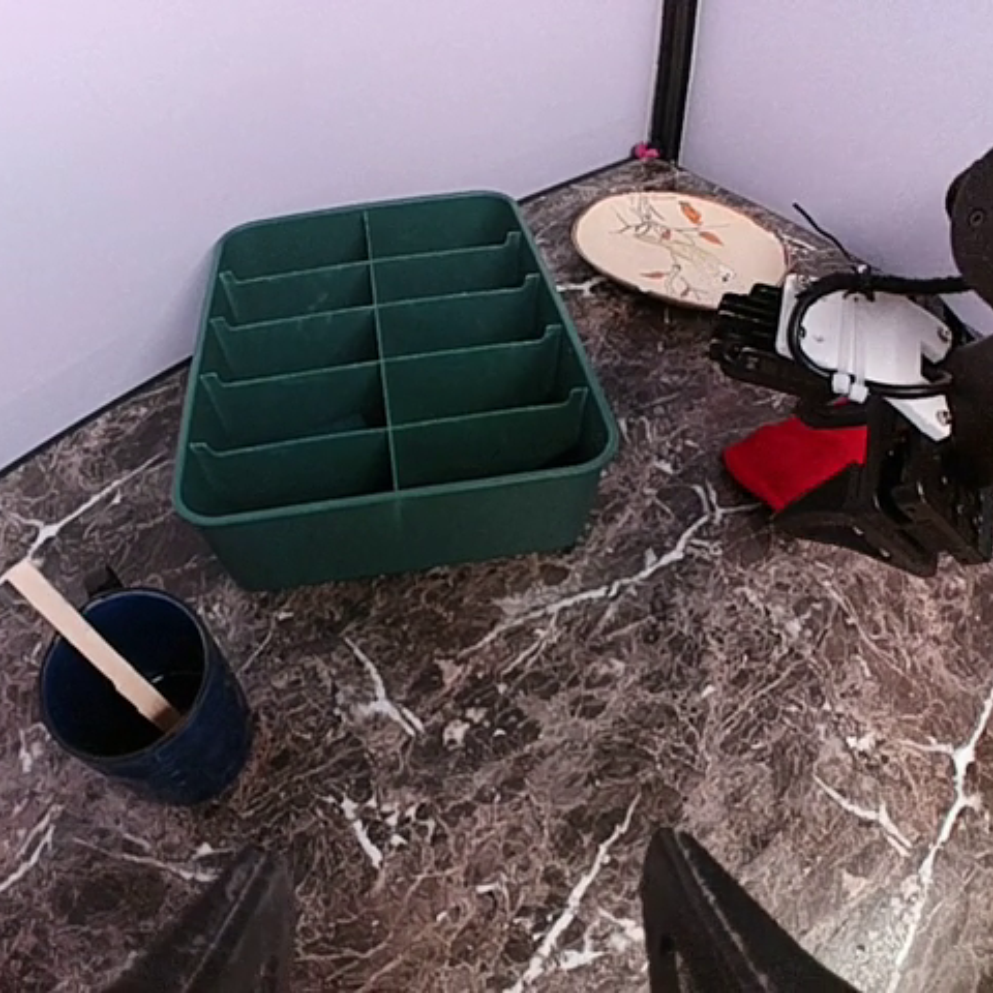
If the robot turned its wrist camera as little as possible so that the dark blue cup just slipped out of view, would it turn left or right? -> right
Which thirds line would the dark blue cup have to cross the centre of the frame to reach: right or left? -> right
